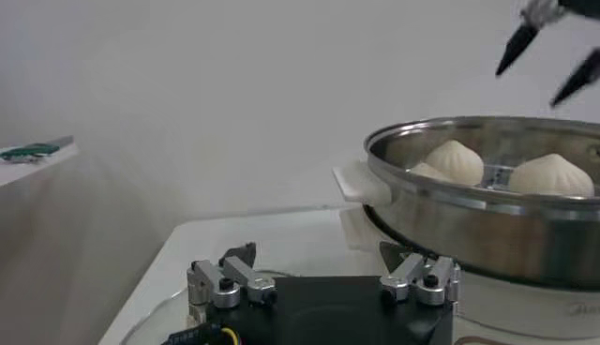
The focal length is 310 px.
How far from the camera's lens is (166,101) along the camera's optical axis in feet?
1.988

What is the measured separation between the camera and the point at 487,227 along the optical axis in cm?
22.9

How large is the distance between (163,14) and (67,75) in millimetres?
224

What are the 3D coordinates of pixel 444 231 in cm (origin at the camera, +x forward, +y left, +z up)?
(25.2, -11.7, -4.6)

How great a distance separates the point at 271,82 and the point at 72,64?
1.225 feet

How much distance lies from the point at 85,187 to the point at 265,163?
0.394 meters

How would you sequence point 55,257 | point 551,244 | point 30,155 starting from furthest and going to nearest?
point 55,257, point 30,155, point 551,244

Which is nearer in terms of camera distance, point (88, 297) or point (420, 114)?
point (420, 114)

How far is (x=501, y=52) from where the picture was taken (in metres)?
0.597

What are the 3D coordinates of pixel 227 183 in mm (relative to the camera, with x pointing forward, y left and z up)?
(672, 165, -17)

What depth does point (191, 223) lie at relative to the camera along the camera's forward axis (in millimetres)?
665

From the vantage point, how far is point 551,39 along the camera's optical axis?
59.3cm

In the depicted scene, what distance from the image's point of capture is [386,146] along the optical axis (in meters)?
0.414

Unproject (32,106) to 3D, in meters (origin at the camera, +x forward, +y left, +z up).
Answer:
(0.597, 0.530, 0.135)

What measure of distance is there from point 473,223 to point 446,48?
0.476 metres

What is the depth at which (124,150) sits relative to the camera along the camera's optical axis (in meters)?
0.636

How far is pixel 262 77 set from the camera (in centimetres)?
59.7

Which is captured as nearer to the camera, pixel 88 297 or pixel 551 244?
pixel 551 244

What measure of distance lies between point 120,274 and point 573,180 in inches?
34.32

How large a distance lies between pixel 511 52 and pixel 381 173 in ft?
0.734

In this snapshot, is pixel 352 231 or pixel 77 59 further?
pixel 77 59

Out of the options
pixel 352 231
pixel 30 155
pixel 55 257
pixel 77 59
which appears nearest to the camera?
pixel 352 231

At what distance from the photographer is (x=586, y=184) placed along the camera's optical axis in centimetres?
32.0
